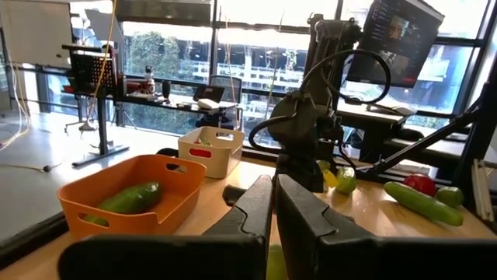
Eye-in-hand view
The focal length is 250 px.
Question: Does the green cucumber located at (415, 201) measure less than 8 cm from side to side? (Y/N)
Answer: Y

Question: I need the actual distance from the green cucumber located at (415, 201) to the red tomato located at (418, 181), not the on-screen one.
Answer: 7.7 cm

